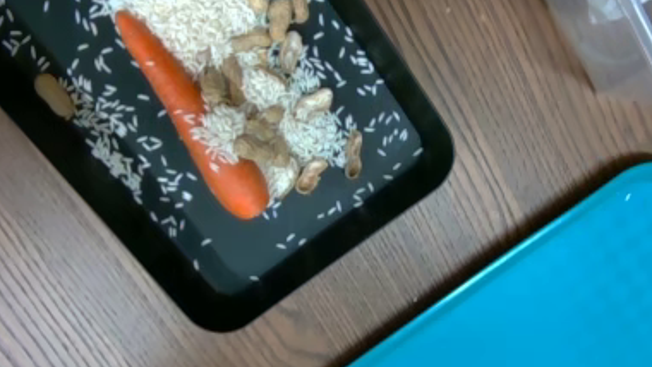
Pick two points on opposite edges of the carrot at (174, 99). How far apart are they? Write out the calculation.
True span ≈ 13.4 cm
Opposite edges: (115, 20), (259, 212)
Apparent span = √((259 - 115)² + (212 - 20)²) = 240 px
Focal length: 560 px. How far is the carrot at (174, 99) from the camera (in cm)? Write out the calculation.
Depth = focal length · true span / apparent span = 560 · 13.4 / 240 = 31.3 cm
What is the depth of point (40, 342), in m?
0.369
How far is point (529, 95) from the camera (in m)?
0.352
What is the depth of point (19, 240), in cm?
34.9
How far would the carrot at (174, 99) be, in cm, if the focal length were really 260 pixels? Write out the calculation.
Depth = focal length · true span / apparent span = 260 · 13.4 / 240 = 14.5 cm
